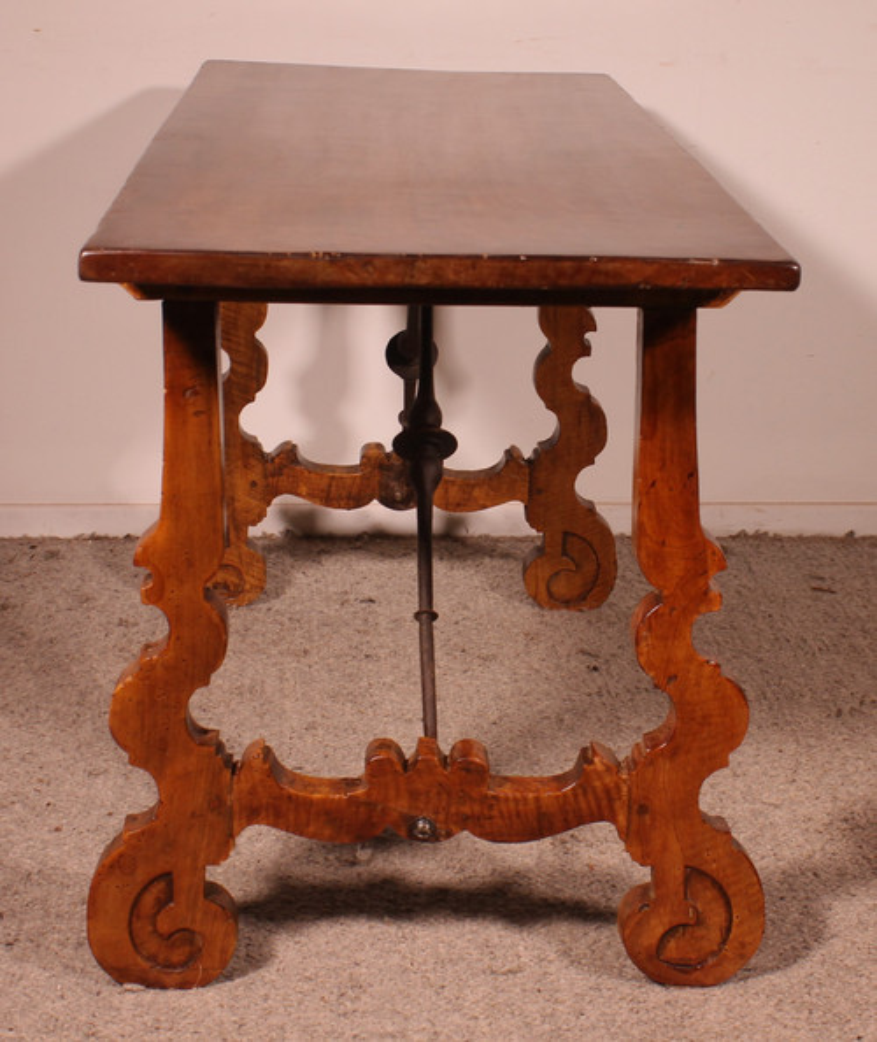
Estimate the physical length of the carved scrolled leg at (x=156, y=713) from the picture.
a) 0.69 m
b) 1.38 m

a) 0.69 m

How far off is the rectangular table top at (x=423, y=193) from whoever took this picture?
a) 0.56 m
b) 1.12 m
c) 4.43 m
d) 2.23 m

d) 2.23 m

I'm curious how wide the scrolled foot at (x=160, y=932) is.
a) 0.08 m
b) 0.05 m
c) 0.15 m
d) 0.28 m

c) 0.15 m

